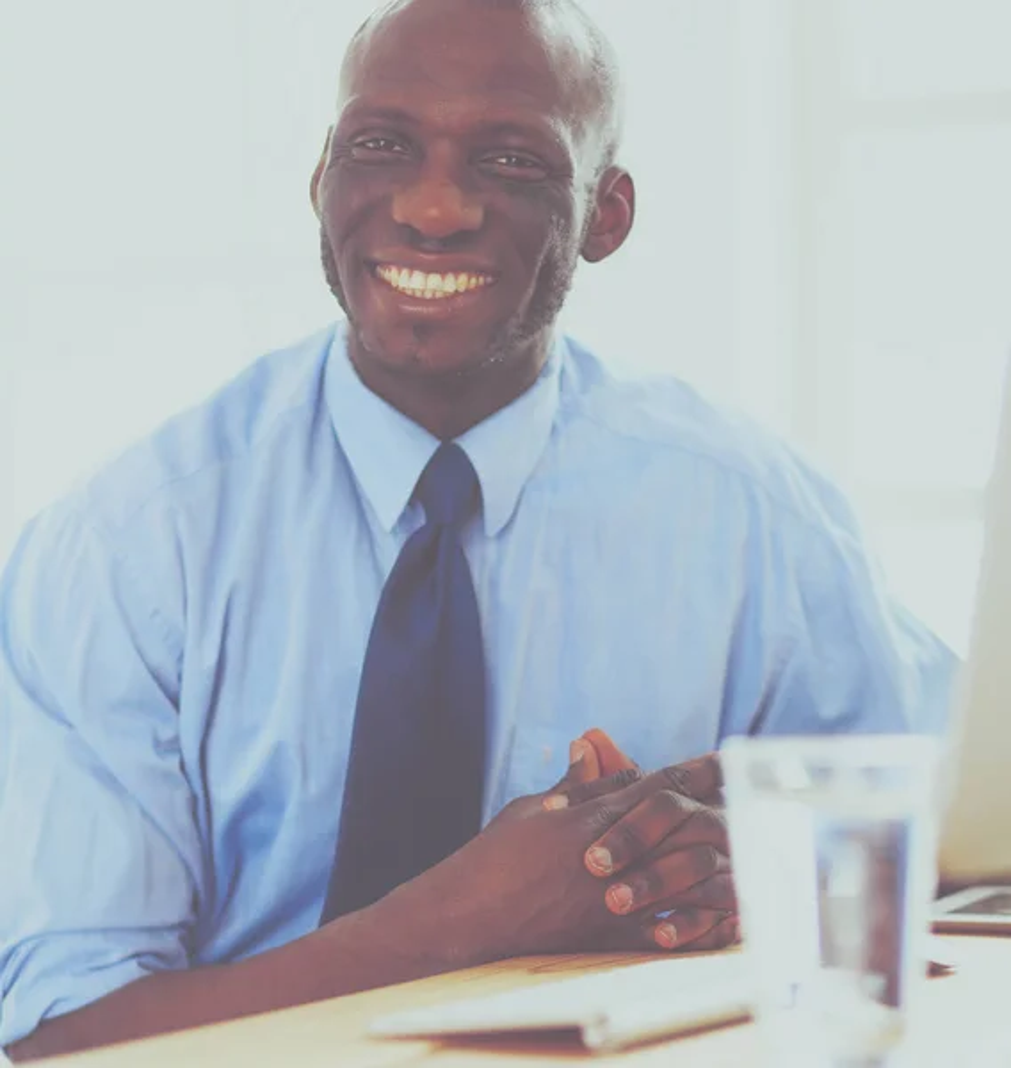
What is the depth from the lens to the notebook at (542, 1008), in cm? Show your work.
Opposite edges: (372, 1034), (745, 962)
Real span across the view ≈ 12.9 cm
Span in pixels = √((745 − 372)² + (1034 − 962)²) = 380 px
Focal length ≈ 3370 px
Depth = focal length × real span ÷ span in pixels = 3370 × 12.9 ÷ 380 = 114.4 cm
